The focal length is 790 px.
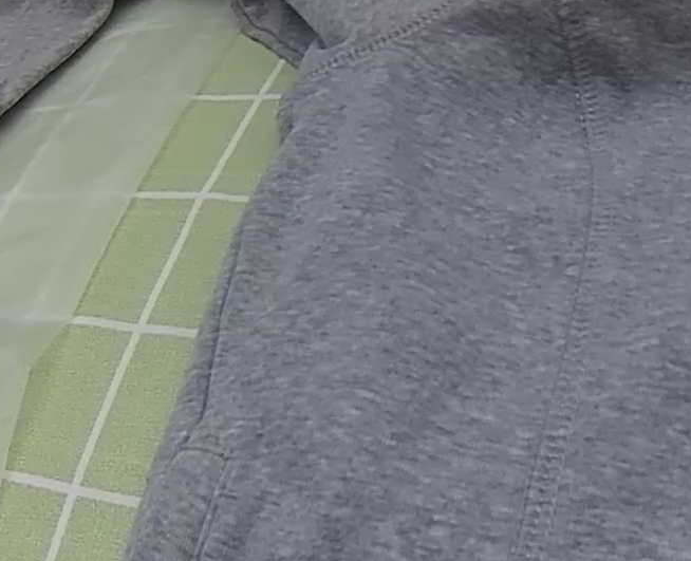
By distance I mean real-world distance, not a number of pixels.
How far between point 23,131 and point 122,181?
6.8 centimetres

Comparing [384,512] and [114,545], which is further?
[114,545]

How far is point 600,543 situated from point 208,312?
0.358ft

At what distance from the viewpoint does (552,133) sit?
0.203 metres

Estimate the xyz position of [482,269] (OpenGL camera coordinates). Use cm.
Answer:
(3.0, 0.2, -17.6)

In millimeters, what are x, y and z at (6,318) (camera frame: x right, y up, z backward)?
(-102, -6, -224)

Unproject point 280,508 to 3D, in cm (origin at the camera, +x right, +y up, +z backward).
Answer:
(-1.3, -4.3, -14.9)

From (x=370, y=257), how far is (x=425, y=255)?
1.2 centimetres

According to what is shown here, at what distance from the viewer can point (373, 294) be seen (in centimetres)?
17.2

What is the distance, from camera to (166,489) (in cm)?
16.3

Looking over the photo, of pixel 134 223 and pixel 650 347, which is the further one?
pixel 134 223

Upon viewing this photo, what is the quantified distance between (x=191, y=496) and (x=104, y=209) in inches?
4.60

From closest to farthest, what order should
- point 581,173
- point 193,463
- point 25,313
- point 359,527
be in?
point 359,527
point 193,463
point 581,173
point 25,313

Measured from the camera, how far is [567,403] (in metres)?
0.150

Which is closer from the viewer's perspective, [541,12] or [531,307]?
[531,307]

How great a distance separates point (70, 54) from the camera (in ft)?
1.030

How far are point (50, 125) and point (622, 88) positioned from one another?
20.0 centimetres

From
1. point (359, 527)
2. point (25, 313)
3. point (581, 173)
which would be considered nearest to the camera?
point (359, 527)

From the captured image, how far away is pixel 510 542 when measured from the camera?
0.134 m

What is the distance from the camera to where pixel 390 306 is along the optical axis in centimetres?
16.9

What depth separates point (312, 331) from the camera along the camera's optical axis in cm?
17.0

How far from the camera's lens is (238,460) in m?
0.160

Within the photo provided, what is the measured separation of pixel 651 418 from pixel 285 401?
0.074m
